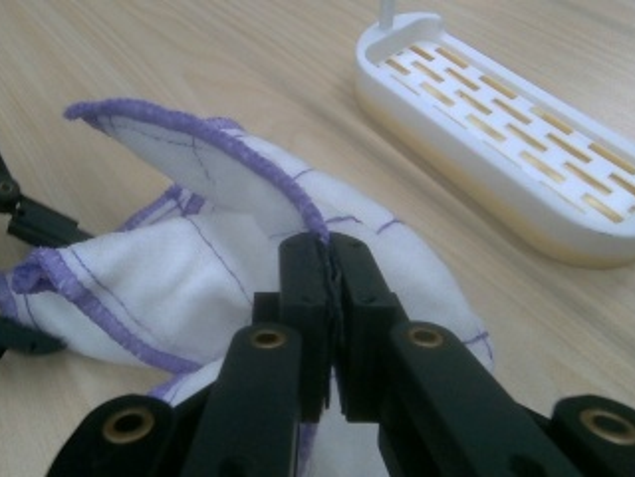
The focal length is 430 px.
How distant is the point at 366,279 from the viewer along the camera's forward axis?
8.6cm

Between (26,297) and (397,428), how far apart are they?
155 millimetres

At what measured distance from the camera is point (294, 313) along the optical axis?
3.06 inches

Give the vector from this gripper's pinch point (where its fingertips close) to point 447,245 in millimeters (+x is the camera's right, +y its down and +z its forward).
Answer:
(58, -3, 82)

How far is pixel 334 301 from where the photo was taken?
0.088 m

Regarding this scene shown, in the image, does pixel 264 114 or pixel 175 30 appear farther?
pixel 175 30

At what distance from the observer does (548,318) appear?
176mm

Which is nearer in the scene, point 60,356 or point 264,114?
point 60,356

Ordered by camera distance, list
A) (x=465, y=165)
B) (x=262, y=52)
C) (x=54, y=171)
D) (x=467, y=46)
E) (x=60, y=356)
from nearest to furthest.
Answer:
(x=60, y=356) → (x=465, y=165) → (x=54, y=171) → (x=467, y=46) → (x=262, y=52)

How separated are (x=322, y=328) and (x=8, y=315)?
148 mm

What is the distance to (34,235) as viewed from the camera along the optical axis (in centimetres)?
16.4

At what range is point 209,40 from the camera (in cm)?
27.9

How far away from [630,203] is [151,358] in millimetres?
201

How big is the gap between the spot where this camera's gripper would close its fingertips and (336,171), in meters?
0.112

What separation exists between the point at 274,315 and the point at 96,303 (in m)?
0.091

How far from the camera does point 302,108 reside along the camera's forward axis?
0.243 meters

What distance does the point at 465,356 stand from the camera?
67mm

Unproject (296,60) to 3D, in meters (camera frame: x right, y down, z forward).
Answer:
(-0.013, -0.109, 0.265)

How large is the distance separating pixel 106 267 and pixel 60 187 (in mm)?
109

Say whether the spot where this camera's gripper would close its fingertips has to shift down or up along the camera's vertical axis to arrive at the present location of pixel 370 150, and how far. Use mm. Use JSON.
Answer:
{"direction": "up", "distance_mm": 52}

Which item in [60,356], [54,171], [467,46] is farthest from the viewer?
[467,46]

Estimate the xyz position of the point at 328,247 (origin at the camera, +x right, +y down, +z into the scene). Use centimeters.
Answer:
(0.2, 0.2, 10.8)

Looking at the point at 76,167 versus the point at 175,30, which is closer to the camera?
the point at 76,167

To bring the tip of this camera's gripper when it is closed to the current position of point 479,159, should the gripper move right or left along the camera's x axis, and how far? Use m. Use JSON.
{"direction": "right", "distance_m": 0.070}

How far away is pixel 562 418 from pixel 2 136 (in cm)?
29.3

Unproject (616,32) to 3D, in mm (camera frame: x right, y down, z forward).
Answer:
(175, -121, 270)

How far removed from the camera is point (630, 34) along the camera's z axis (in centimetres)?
26.7
